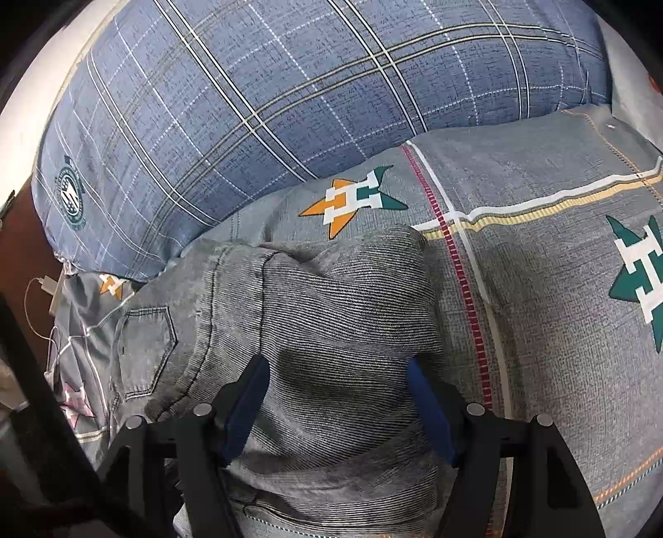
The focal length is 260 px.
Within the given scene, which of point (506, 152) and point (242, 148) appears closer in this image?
point (506, 152)

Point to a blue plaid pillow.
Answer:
(290, 95)

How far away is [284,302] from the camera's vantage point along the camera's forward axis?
5.80 inches

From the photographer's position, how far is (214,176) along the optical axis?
28.2cm

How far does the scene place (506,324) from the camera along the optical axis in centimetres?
12.3

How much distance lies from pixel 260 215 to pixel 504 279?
0.261m

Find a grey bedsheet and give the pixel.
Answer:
[551, 290]

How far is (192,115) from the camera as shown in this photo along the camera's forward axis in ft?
0.725

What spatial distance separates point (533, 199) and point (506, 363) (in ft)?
0.429

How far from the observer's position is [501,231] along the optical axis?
0.149m

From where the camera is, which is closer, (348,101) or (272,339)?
(272,339)

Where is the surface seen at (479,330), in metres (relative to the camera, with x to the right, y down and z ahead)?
(0.084, 0.024, 0.130)

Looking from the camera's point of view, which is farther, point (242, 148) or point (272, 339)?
point (242, 148)

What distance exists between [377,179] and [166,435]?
251mm

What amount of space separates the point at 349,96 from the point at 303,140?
0.245ft

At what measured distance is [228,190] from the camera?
299 millimetres

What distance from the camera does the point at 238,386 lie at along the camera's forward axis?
87mm

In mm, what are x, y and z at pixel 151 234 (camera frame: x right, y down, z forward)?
(-312, -90, 341)

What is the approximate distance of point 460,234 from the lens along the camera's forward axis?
164 millimetres
